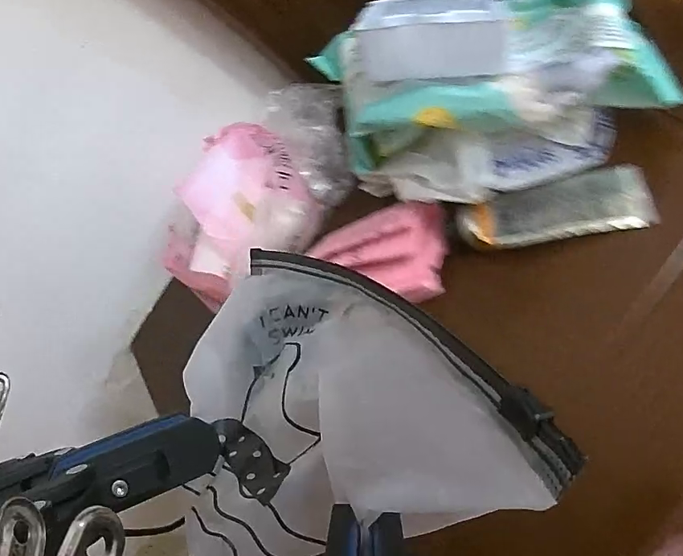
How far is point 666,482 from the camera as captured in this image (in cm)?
17.8

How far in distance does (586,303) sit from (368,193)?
0.498 feet

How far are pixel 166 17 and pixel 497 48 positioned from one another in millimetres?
237

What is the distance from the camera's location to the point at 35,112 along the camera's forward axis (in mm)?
296

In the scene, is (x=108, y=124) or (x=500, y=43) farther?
(x=108, y=124)

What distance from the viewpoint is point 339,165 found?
1.071 feet

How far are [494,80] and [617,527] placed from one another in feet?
0.734

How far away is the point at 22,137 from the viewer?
298 mm

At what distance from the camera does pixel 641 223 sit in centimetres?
22.5

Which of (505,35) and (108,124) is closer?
(505,35)

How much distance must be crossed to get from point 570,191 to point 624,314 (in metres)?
0.073

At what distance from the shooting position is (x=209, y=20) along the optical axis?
33.3cm

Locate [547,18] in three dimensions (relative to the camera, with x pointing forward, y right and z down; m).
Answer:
(0.223, 0.104, -0.145)

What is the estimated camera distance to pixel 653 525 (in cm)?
17.3

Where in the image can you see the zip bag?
(368, 414)

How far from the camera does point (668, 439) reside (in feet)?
0.606

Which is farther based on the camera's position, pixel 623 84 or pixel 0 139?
pixel 0 139

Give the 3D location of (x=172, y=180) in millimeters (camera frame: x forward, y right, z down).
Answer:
(387, -137, -84)
